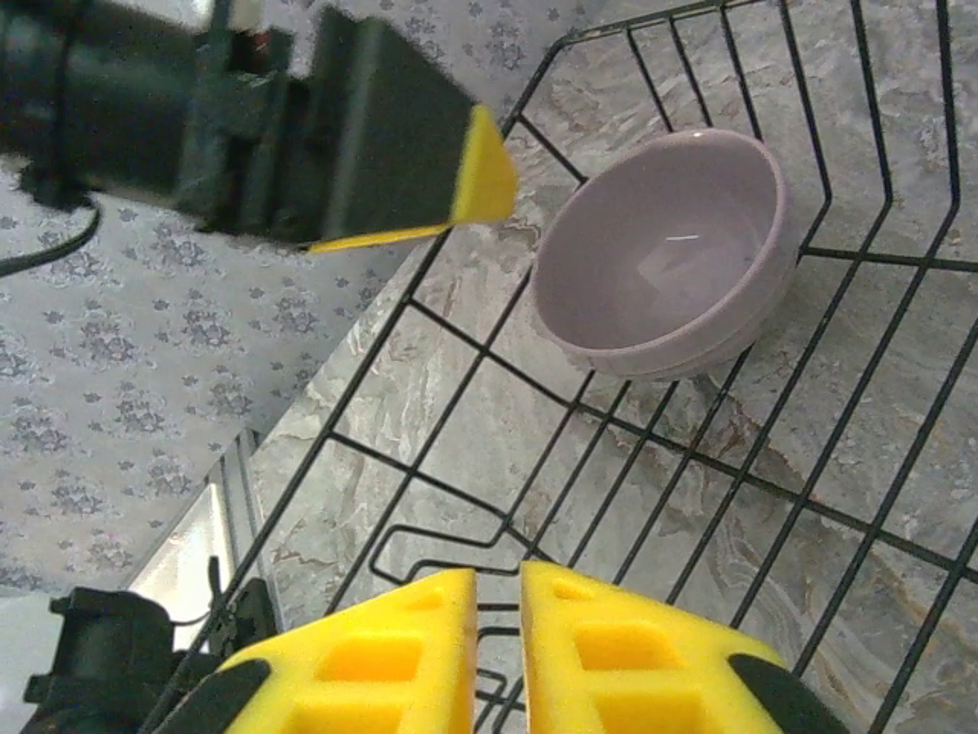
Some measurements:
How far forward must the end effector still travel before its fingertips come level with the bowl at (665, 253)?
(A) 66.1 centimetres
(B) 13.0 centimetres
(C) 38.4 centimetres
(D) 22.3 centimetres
D
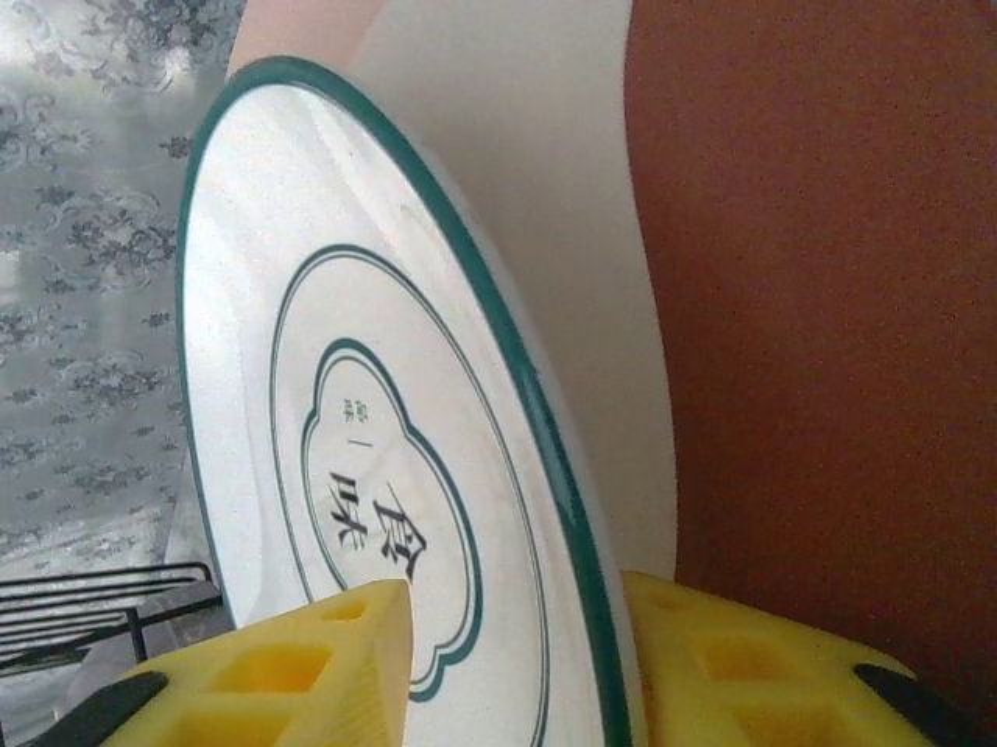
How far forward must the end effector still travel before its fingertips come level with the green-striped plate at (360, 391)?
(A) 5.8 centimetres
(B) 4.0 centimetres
A
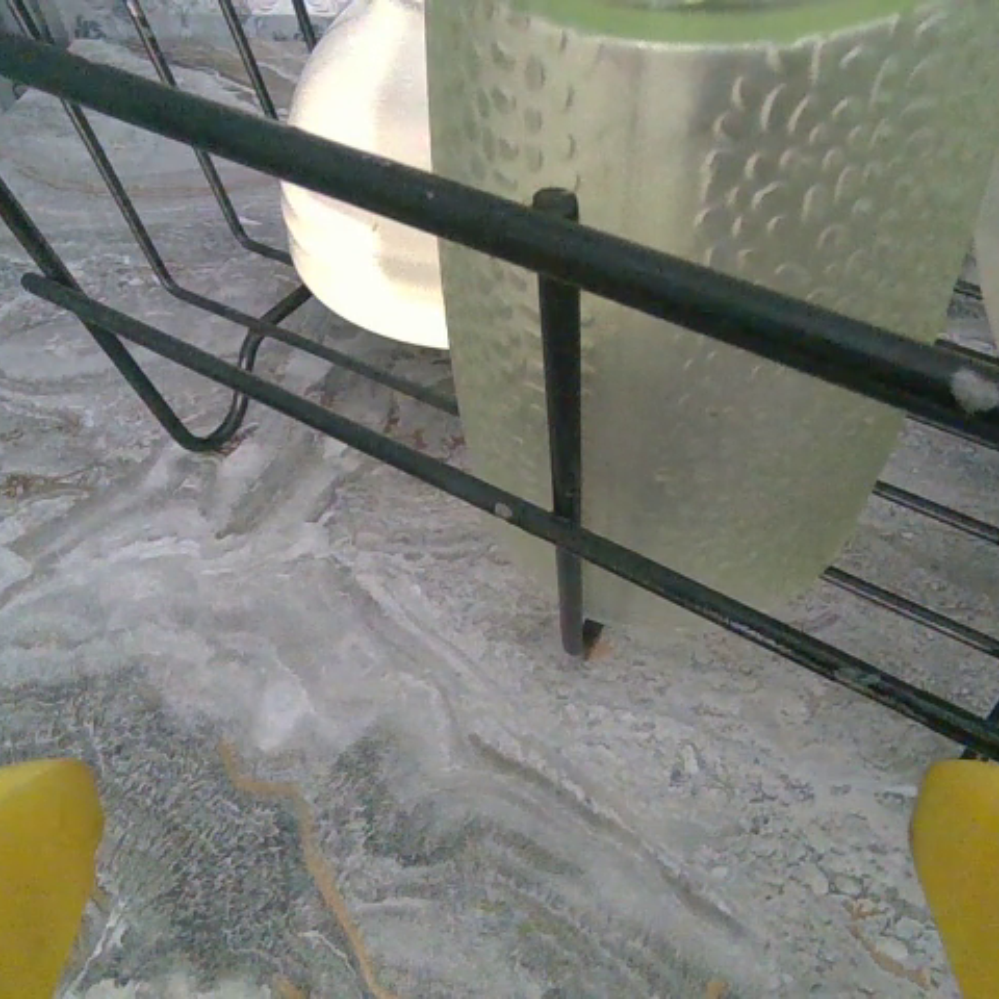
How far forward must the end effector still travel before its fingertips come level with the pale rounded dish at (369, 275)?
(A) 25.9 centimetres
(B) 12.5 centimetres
B
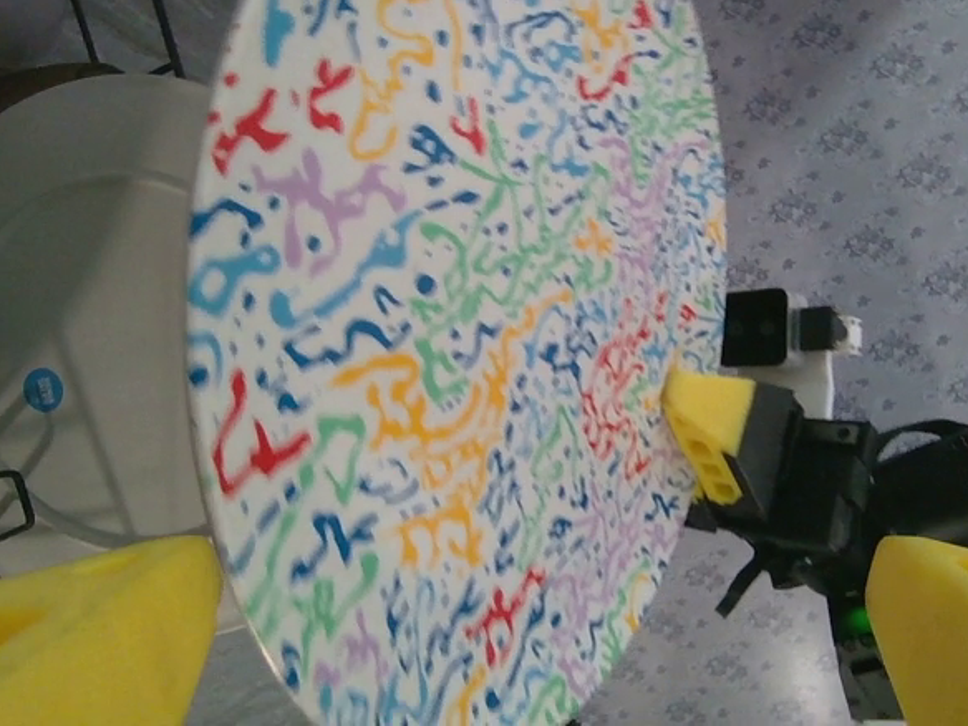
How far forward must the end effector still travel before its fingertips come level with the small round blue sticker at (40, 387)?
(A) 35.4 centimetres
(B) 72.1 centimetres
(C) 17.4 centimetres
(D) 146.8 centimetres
C
